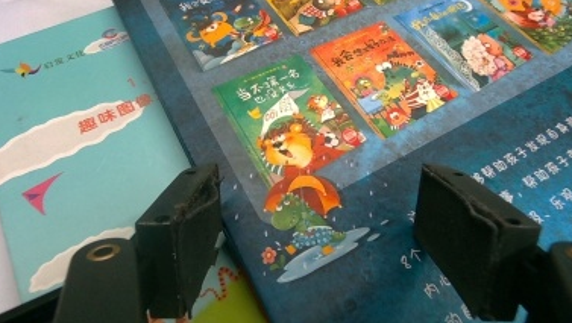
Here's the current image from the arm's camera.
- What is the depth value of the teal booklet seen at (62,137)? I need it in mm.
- 149 mm
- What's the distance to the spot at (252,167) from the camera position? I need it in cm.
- 12.9 cm
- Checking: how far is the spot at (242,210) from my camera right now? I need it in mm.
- 116 mm
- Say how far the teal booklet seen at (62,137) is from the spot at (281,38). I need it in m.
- 0.116 m
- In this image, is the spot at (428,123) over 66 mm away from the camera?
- Yep
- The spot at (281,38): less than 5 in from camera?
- Nope
